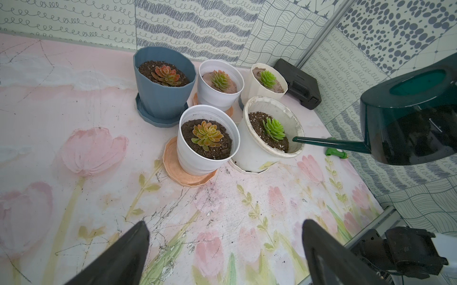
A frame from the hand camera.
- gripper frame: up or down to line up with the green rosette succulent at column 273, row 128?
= down
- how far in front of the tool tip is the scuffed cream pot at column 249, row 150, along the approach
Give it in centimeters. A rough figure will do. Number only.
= 26
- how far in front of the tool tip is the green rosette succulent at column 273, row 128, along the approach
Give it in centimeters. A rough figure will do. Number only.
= 30
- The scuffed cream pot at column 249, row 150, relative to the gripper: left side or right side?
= right
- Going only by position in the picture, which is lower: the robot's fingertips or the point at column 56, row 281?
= The point at column 56, row 281.
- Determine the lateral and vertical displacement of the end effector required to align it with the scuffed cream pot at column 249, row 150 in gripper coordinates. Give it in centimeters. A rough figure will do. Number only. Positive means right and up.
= 6, -10
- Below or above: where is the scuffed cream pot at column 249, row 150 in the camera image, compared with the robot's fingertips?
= Above.
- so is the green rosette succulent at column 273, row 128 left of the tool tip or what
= No.
